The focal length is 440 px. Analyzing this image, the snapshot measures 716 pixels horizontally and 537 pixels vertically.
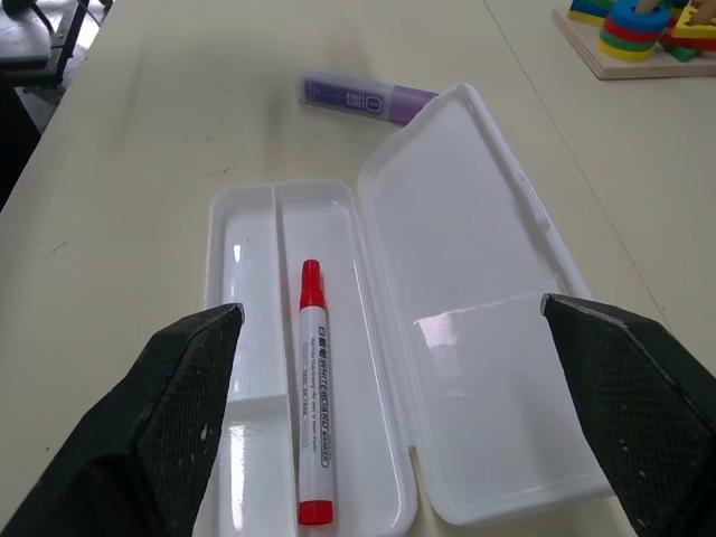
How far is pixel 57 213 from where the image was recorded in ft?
0.91

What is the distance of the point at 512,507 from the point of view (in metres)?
0.15

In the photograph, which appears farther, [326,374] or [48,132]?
[48,132]

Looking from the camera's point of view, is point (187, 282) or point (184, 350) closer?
point (184, 350)

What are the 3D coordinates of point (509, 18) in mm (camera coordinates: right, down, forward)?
(170, -267, 461)

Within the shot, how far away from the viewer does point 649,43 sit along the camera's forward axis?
37.7cm

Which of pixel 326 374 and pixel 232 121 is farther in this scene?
pixel 232 121

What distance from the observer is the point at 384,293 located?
0.802 feet

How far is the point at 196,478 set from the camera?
7.2 cm

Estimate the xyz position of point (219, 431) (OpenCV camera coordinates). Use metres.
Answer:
(-0.025, 0.032, 0.086)

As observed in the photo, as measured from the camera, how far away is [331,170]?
0.31 metres

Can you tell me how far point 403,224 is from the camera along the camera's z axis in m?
0.24

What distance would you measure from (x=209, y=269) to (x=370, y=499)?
147 mm

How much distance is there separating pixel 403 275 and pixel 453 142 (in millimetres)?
74

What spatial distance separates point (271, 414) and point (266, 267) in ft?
0.28

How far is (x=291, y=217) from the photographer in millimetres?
282

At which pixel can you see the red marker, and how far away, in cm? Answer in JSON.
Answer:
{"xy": [312, 406], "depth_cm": 20.4}

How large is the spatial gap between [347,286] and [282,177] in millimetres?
99
